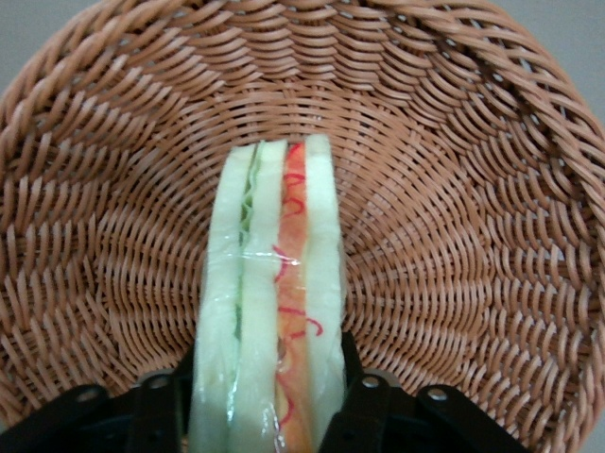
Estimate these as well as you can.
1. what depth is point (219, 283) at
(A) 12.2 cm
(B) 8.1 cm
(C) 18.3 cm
(A) 12.2 cm
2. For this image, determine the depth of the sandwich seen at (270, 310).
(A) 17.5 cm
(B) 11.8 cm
(B) 11.8 cm
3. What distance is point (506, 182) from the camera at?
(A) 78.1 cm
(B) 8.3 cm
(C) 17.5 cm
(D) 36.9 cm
(C) 17.5 cm
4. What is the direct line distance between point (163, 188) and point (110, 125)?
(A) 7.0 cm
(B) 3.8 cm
(B) 3.8 cm
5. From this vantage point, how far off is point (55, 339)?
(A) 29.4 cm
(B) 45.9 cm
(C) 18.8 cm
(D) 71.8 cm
(C) 18.8 cm
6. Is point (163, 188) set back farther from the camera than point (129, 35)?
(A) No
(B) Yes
(B) Yes
